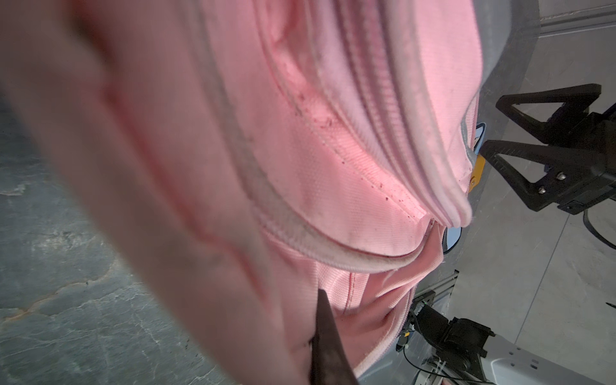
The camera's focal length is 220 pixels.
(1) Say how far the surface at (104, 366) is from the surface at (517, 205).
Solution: 91.0 cm.
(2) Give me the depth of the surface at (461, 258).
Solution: 72.9 cm.
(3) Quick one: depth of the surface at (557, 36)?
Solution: 60.8 cm.
